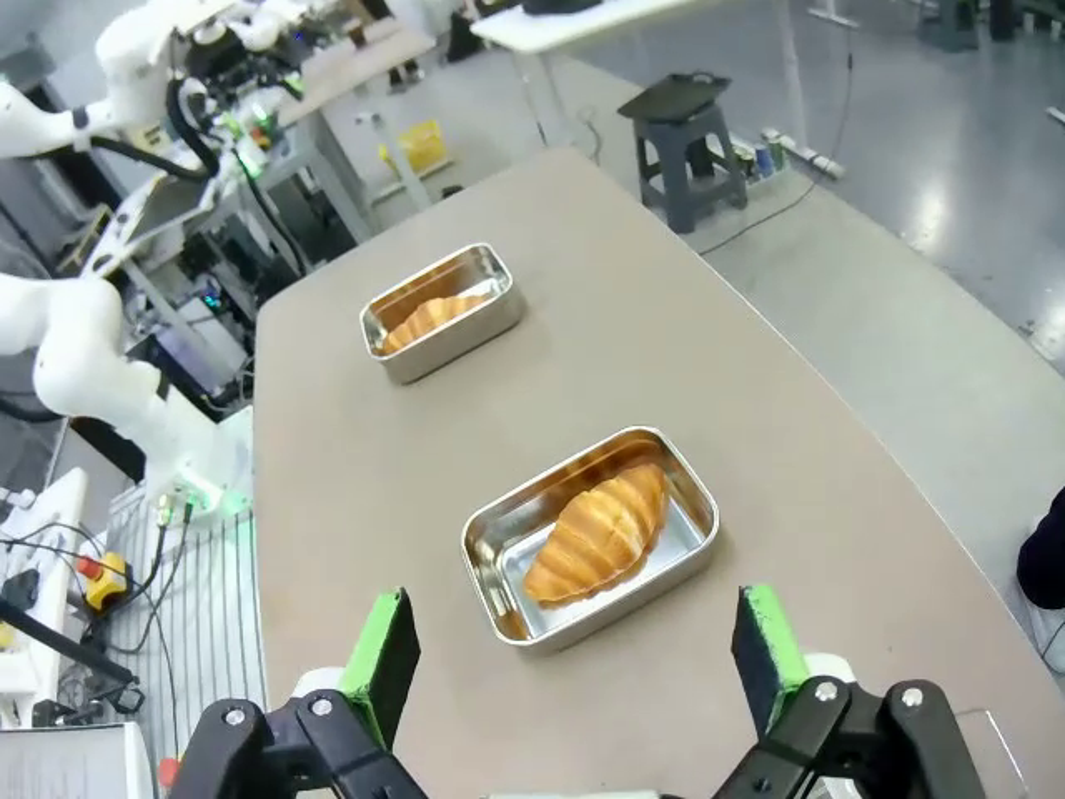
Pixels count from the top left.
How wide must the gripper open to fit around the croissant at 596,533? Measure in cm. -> about 7.5 cm
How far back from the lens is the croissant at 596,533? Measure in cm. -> about 45.3 cm
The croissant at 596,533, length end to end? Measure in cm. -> about 13.6 cm
